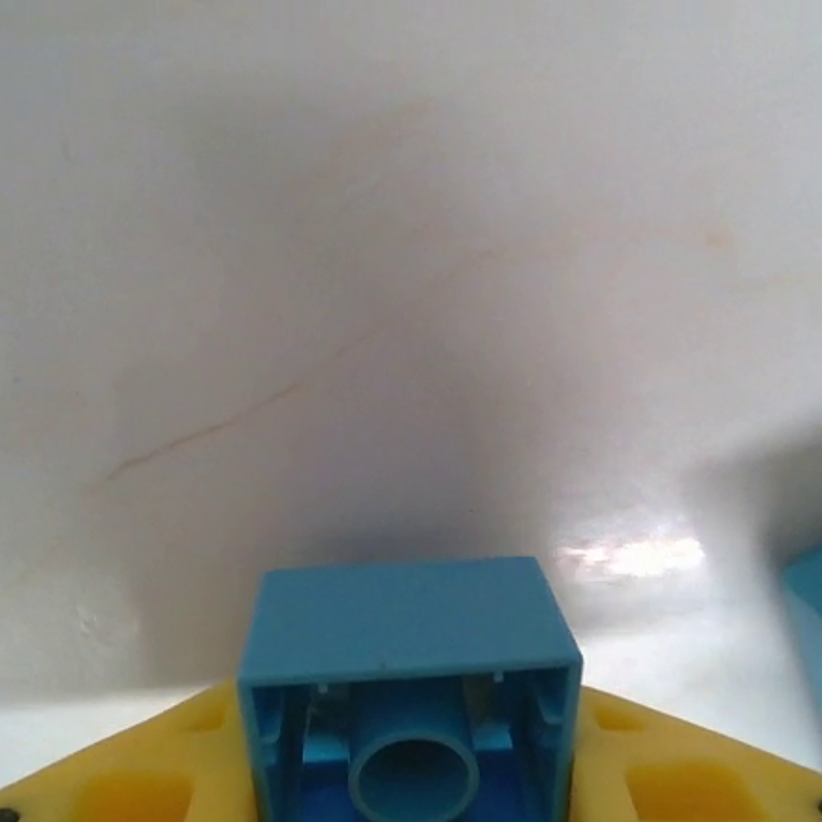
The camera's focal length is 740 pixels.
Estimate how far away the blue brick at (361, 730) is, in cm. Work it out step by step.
Actual size ≈ 3.0 cm
Edge pixels: (247, 730), (572, 730)
Size in pixels = 572 - 247 = 325 px
Distance from the camera = focal length · actual size / size in pixels = 740 · 3.0 / 325 = 6.8 cm
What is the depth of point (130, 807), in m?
0.067
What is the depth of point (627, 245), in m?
0.088
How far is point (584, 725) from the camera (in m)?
0.078
